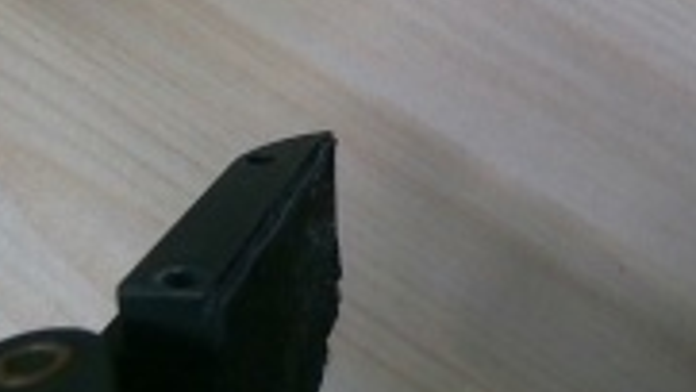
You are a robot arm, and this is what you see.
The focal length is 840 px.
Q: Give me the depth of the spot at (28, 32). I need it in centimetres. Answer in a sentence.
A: The spot at (28, 32) sits 15.0 centimeters from the camera.
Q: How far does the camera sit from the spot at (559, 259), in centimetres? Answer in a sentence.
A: From the viewpoint of this photo, the spot at (559, 259) is 12.1 centimeters away.
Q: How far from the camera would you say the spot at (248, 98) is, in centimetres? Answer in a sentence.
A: The camera depth at the spot at (248, 98) is 13.7 centimeters.
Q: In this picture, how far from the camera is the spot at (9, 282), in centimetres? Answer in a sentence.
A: Relative to the camera, the spot at (9, 282) sits at a depth of 14.2 centimeters.
